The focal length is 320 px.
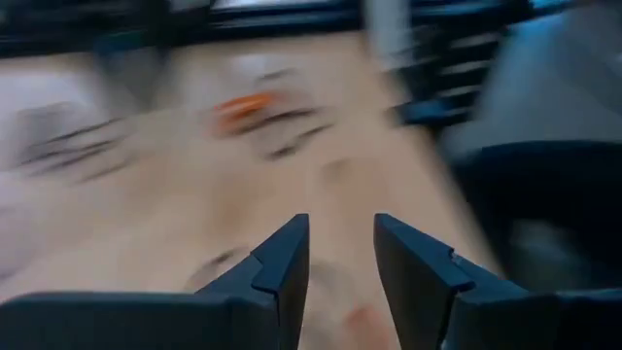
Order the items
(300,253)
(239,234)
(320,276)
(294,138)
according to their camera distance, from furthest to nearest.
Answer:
(294,138) > (239,234) > (320,276) > (300,253)

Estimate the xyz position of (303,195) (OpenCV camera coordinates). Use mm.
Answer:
(-8, 15, 258)

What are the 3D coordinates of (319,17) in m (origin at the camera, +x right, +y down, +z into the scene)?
(0.008, -0.223, 0.436)

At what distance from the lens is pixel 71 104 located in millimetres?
354

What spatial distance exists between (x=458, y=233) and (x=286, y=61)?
287 mm

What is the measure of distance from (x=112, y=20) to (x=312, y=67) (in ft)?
0.687

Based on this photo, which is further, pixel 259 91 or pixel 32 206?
pixel 259 91

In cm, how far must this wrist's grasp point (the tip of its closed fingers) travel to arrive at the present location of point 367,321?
10.7

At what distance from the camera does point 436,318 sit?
65mm

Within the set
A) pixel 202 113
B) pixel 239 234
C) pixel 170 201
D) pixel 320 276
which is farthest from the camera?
pixel 202 113

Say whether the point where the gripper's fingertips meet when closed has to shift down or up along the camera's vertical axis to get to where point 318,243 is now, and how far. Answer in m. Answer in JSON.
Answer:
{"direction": "down", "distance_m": 0.028}

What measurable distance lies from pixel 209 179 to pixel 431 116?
216 millimetres

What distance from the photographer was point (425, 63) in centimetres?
40.9

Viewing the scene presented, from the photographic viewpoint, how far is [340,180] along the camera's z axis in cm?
26.6

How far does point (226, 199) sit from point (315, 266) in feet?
0.308

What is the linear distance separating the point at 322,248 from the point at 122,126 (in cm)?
25.0

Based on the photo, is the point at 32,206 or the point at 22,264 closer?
the point at 22,264

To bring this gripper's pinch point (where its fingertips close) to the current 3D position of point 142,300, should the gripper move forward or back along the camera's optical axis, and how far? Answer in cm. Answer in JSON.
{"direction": "back", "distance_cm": 7.5}

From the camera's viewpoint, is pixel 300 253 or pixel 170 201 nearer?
pixel 300 253

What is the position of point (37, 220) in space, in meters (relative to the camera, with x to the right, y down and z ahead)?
(-0.224, 0.034, 0.252)

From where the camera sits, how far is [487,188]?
25.5cm

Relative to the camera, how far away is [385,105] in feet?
1.085

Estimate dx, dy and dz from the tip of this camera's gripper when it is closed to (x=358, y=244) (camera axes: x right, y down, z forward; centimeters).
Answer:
(2.2, 2.9, 11.7)

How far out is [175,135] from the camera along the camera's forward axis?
1.027ft

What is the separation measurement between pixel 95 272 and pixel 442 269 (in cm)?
24.2

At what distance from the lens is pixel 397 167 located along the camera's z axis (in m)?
0.274

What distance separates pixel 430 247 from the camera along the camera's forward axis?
7.9cm
